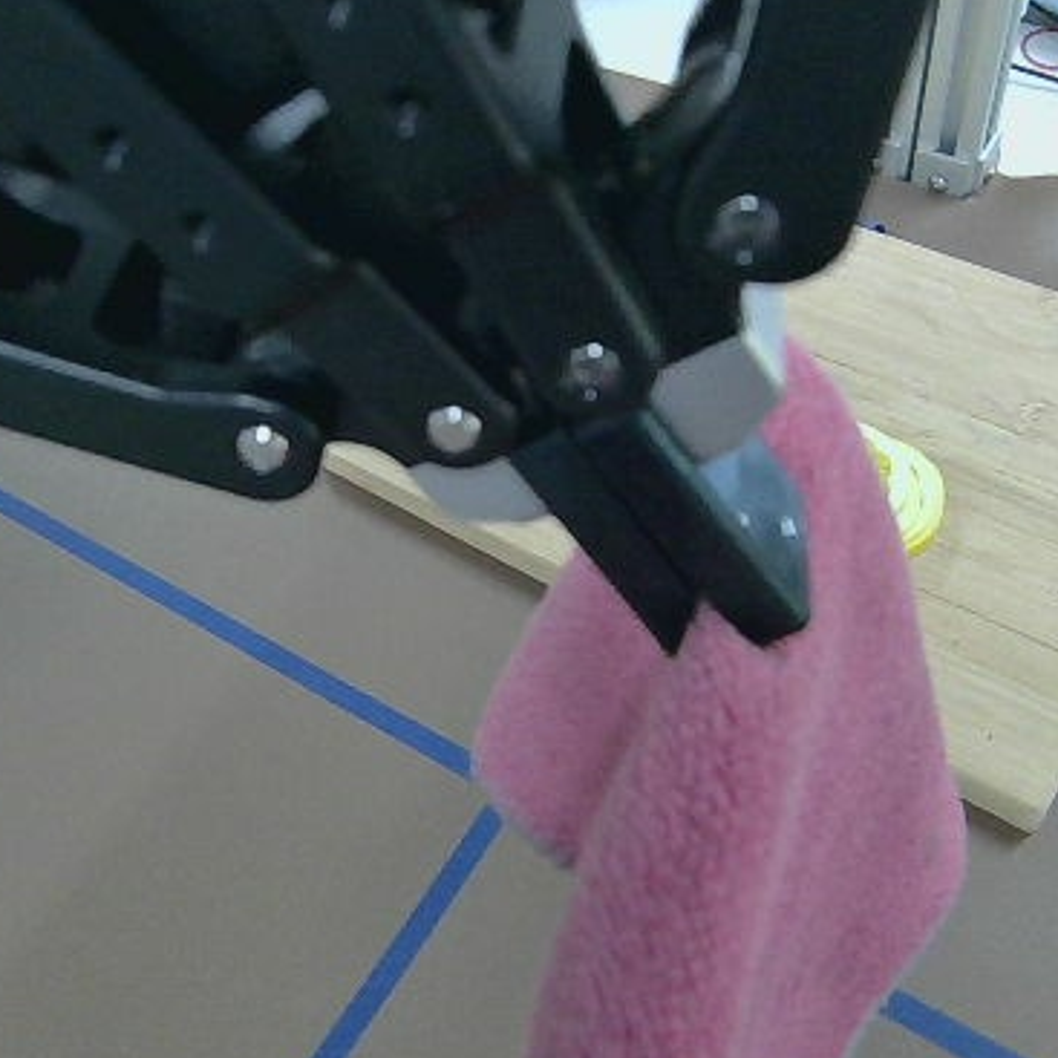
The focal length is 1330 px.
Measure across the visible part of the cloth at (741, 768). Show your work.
Actual size ≈ 6.9 cm
Endpoints: (487, 791), (944, 751)
Apparent size = √((944 - 487)² + (791 - 751)²) = 459 px
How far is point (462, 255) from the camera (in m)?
0.11
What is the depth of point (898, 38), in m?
0.10
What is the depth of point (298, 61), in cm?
10.2
